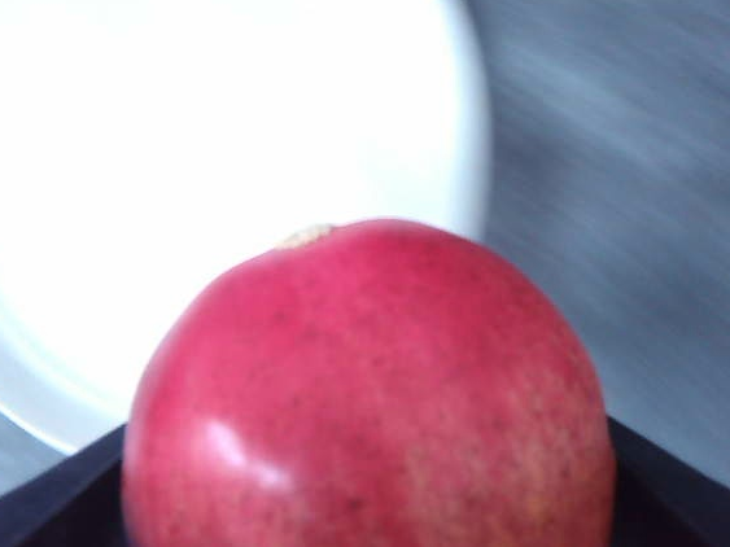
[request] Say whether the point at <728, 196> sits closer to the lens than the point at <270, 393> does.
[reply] No
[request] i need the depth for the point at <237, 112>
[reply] About 19.7cm
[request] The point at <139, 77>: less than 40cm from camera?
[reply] Yes
